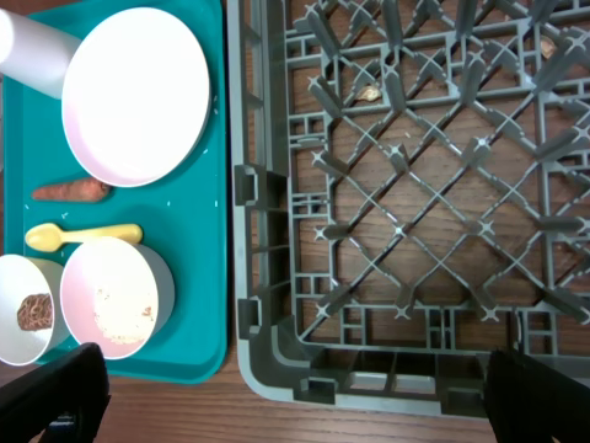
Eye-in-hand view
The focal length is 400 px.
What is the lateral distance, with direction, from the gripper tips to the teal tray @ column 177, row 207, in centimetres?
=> It comes to 12.4 centimetres left.
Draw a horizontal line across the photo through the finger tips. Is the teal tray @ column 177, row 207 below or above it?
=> The teal tray @ column 177, row 207 appears above the finger tips in the photo.
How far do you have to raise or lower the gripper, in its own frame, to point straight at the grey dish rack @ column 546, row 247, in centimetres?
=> The gripper should go 7.3 centimetres down.
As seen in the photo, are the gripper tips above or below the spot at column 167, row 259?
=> In the photo, the gripper tips are below the spot at column 167, row 259.
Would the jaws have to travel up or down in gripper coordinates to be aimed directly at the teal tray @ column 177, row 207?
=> You'd move down.
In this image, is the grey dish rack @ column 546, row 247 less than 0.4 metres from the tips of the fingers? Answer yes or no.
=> Yes.
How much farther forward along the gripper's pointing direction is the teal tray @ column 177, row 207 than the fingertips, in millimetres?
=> Roughly 310 millimetres ahead of the tips.
